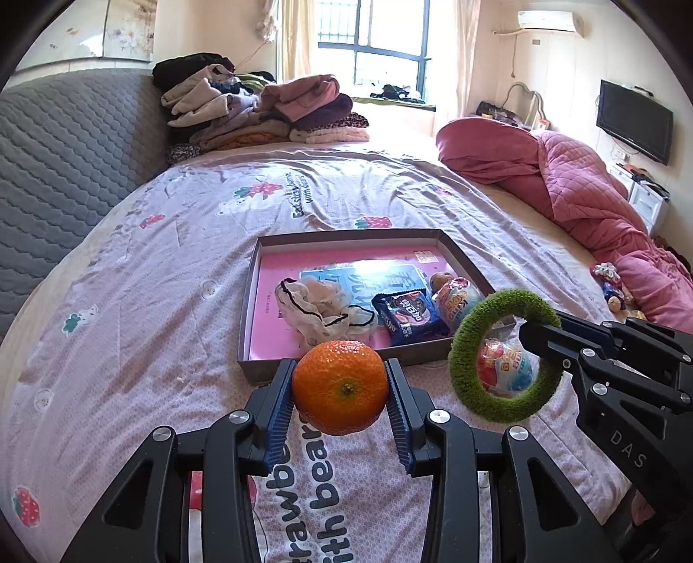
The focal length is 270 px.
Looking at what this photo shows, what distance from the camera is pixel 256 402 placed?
0.274ft

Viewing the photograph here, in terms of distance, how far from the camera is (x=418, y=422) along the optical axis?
74 millimetres

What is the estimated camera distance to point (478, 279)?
1.096ft

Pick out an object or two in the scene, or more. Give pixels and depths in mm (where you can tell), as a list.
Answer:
- blue booklet [381,279]: 360 mm
- ring [497,405]
- grey headboard [65,164]
- shallow cardboard box [259,264]: 372 mm
- white scrunchie [312,310]: 232 mm
- orange mandarin [340,386]: 93 mm

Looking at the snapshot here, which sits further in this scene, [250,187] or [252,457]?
[250,187]

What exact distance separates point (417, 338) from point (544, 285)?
29.6 centimetres

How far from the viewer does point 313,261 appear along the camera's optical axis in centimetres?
38.6

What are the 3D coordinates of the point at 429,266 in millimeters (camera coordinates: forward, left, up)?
(385, -130, 45)

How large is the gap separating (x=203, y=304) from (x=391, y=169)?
649 millimetres

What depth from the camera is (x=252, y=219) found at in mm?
470

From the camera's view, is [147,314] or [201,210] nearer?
[147,314]

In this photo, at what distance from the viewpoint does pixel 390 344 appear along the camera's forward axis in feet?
0.896

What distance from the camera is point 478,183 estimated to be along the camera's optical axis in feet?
2.464

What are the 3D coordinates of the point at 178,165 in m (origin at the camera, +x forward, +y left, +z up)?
(0.860, 0.682, 0.547)

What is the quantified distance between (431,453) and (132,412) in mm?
277

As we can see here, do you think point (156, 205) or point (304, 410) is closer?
point (304, 410)

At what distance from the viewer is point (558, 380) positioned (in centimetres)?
9.0

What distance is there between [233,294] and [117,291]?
21.0cm
